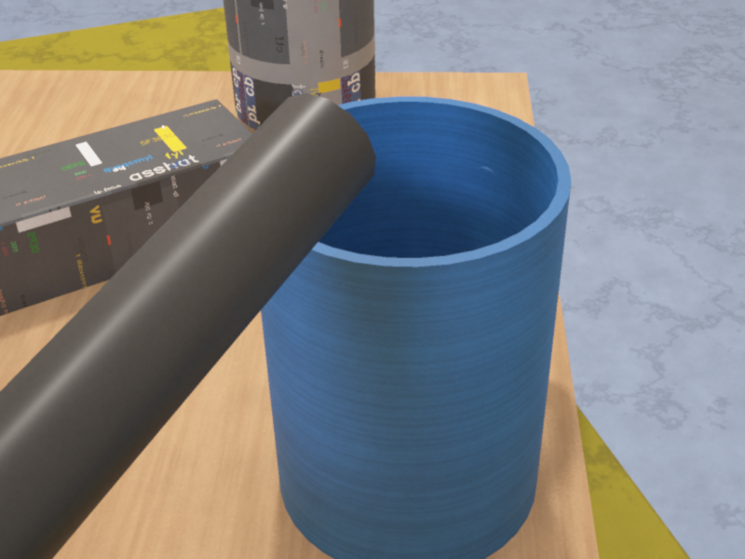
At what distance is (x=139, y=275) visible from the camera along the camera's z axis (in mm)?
160

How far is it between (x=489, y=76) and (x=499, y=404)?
298 mm

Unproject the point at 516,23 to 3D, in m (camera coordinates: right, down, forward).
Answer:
(0.334, -0.594, 2.395)

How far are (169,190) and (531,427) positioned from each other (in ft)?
0.58

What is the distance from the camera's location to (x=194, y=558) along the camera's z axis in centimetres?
28.3

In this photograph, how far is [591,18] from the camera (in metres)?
2.41

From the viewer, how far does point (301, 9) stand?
42.0 cm

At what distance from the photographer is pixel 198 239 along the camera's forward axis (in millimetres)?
164

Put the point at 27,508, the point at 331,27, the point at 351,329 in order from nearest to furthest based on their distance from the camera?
the point at 27,508, the point at 351,329, the point at 331,27

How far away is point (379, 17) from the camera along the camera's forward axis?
2.44 m

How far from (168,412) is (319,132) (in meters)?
0.06

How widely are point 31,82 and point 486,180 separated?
1.057ft

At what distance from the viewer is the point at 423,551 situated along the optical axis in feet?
0.89

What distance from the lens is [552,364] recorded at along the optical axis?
343 mm

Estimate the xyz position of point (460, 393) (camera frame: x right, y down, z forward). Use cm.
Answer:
(2.0, 2.6, 23.8)

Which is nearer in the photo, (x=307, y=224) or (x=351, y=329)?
(x=307, y=224)

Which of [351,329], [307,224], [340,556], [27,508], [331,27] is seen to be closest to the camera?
[27,508]

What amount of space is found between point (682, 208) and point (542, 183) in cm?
159.1

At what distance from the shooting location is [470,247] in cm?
29.4

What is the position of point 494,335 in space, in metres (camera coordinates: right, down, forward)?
(0.027, 0.013, 0.231)

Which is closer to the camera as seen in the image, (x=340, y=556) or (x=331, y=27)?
(x=340, y=556)

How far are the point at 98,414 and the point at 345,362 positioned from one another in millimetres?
94

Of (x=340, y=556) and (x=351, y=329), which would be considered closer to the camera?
(x=351, y=329)
